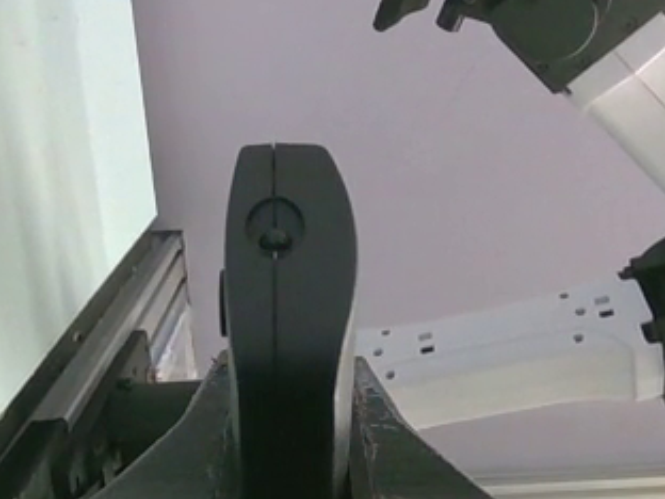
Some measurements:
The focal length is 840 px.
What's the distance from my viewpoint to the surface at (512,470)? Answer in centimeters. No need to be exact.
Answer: 92 cm
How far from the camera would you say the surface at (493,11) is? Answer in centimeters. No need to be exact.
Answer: 32 cm
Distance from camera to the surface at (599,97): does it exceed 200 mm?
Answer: Yes
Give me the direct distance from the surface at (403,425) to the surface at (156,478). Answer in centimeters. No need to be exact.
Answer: 4 cm
